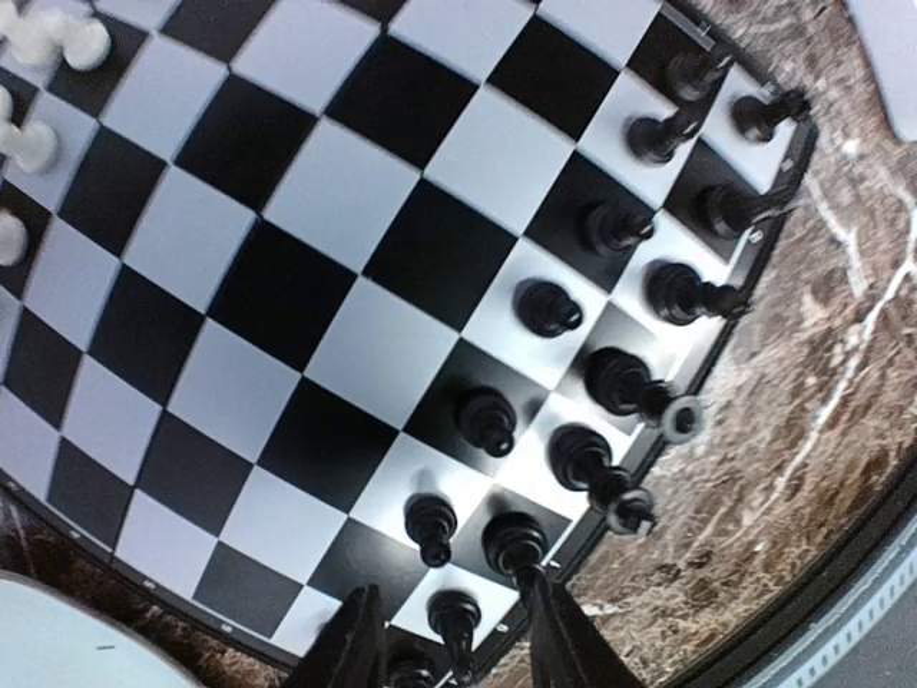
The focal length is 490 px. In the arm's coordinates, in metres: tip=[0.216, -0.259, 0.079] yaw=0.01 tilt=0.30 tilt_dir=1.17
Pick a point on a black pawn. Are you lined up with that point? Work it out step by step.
Black pawn: at (431, 522)
Going straight down, the gripper lands at: (440, 525)
Offset right in the image ≈ -0.002 m
Offset up in the image ≈ -0.001 m
Image right, in the arm's axes = (cos(yaw), sin(yaw)) = (cos(0.01), sin(0.01)) = (1.000, 0.010)
Image up, in the arm's axes = (-sin(yaw), cos(yaw)) = (-0.010, 1.000)
Move = offset right × image right + offset up × image up = -0.002 × (1.000, 0.010) + (-0.001) × (-0.010, 1.000) = (-0.002, -0.001) m
Goal = tip + move = (0.216, -0.259) + (-0.002, -0.001) = (0.214, -0.260) m
Length of the move = √((-0.002)² + (-0.001)²) = 0.002 m
Lined up (within 0.02 m)? 0.002 < 0.02, so yes
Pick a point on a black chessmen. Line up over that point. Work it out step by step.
Black chessmen: at (679, 297)
Going straight down, the gripper lands at: (440, 525)
Offset right in the image ≈ 0.069 m
Offset up in the image ≈ 0.061 m
Image right, in the arm's axes = (cos(yaw), sin(yaw)) = (cos(0.01), sin(0.01)) = (1.000, 0.010)
Image up, in the arm's axes = (-sin(yaw), cos(yaw)) = (-0.010, 1.000)
Move = offset right × image right + offset up × image up = 0.069 × (1.000, 0.010) + 0.061 × (-0.010, 1.000) = (0.068, 0.062) m
Goal = tip + move = (0.216, -0.259) + (0.068, 0.062) = (0.284, -0.197) m
Length of the move = √(0.068² + 0.062²) = 0.092 m
Already lined up (within 0.02 m)? 0.092 ≥ 0.02, so no
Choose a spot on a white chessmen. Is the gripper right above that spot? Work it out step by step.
White chessmen: at (72, 35)
Going straight down, the gripper lands at: (440, 525)
Offset right in the image ≈ -0.112 m
Offset up in the image ≈ 0.151 m
Image right, in the arm's axes = (cos(yaw), sin(yaw)) = (cos(0.01), sin(0.01)) = (1.000, 0.010)
Image up, in the arm's axes = (-sin(yaw), cos(yaw)) = (-0.010, 1.000)
Move = offset right × image right + offset up × image up = -0.112 × (1.000, 0.010) + 0.151 × (-0.010, 1.000) = (-0.114, 0.150) m
Goal = tip + move = (0.216, -0.259) + (-0.114, 0.150) = (0.102, -0.109) m
Length of the move = √((-0.114)² + 0.150²) = 0.188 m
Lined up (within 0.02 m)? 0.188 ≥ 0.02, so no
